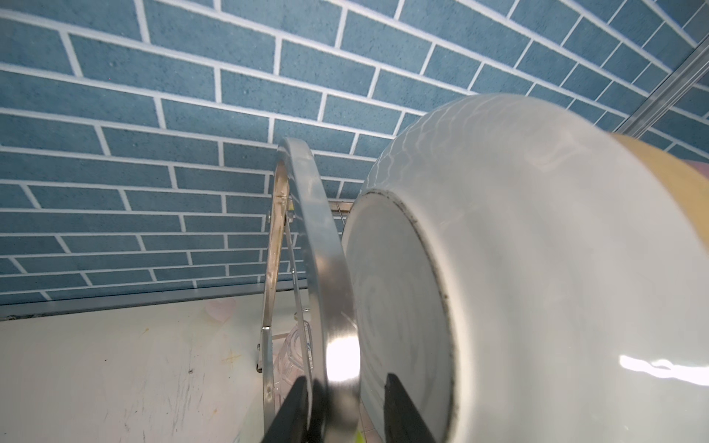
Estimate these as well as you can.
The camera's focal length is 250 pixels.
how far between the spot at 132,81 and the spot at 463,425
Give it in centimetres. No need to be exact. about 38 cm
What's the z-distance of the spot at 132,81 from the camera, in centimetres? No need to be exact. about 26 cm
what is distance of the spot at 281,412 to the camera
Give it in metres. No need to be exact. about 0.08 m
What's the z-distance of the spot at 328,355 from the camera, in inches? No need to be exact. about 3 in
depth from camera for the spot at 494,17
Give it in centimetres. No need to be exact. about 32 cm
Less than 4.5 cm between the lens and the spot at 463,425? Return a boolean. false
